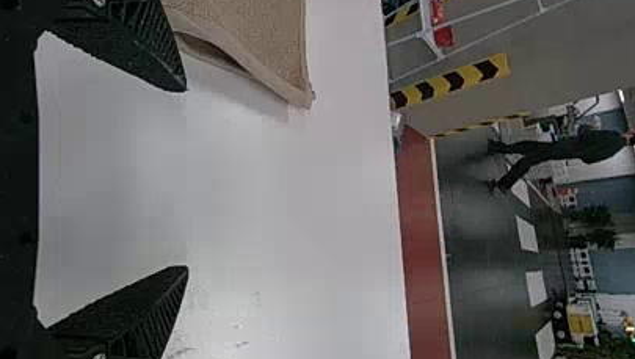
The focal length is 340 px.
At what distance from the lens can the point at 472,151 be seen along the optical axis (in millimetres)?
4226

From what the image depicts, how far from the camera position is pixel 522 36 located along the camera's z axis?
1.846 m

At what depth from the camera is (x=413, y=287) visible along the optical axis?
7.465 ft

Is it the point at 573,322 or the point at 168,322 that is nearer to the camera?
the point at 168,322

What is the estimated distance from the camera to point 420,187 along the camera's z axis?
8.805 feet

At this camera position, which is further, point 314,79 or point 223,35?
point 314,79

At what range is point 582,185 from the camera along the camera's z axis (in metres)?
11.157

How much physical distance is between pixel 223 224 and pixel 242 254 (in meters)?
0.028

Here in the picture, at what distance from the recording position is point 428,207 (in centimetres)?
274.8

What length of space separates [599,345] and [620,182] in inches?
259.05

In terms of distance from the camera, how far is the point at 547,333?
20.597ft

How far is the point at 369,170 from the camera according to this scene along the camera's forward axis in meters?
0.436

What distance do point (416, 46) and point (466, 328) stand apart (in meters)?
2.409

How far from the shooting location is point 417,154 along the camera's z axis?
2.764 m

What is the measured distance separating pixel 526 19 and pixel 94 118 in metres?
2.117

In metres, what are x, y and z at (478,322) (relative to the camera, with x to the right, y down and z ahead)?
(1.566, 1.384, 3.258)

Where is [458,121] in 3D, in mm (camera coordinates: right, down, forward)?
(1088, -448, 2595)

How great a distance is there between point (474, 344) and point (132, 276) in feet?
11.560

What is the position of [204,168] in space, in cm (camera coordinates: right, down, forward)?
(-8.2, -0.8, 24.8)

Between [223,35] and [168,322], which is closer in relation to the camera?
[168,322]

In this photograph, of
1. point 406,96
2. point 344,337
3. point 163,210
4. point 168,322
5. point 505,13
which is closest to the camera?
point 168,322

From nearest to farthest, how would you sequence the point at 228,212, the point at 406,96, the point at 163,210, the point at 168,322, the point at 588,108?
the point at 168,322 < the point at 163,210 < the point at 228,212 < the point at 406,96 < the point at 588,108

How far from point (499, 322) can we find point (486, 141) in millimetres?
2536
